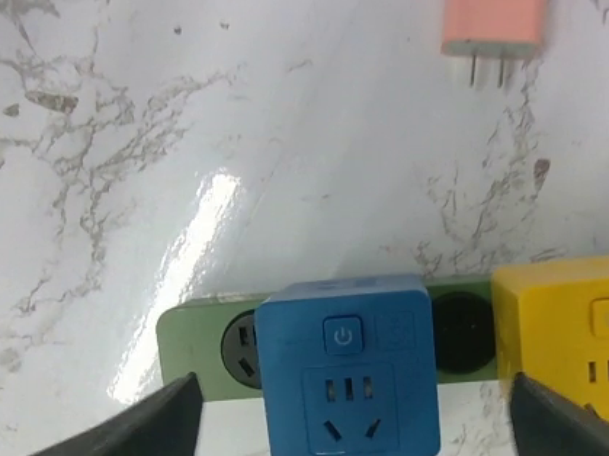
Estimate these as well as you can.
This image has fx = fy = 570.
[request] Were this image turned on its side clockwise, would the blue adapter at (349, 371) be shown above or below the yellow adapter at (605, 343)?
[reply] above
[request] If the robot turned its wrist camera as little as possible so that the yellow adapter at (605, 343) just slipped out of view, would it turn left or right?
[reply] left
